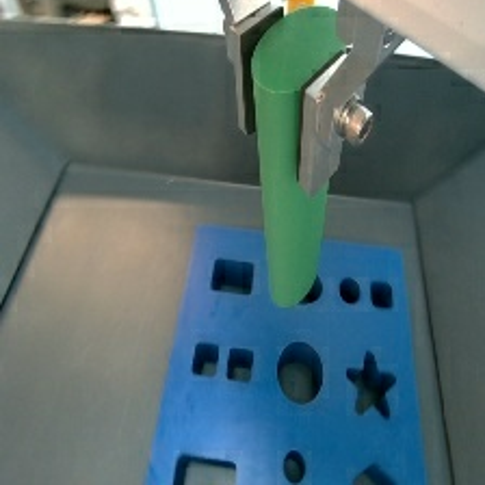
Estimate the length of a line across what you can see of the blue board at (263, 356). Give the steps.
Real size ~ 22.9 cm
Edge pixels: (172, 356), (412, 356)
Size in the image = 412 - 172 = 240 px
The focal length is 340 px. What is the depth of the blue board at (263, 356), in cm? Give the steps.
Depth = focal length * real size / size in the image = 340 * 22.9 / 240 = 32.4 cm
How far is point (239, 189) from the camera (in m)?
0.465
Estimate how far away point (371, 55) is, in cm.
10.2
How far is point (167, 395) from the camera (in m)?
0.302
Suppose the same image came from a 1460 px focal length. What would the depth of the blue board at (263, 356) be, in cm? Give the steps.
Depth = focal length * real size / size in the image = 1460 * 22.9 / 240 = 139.3 cm
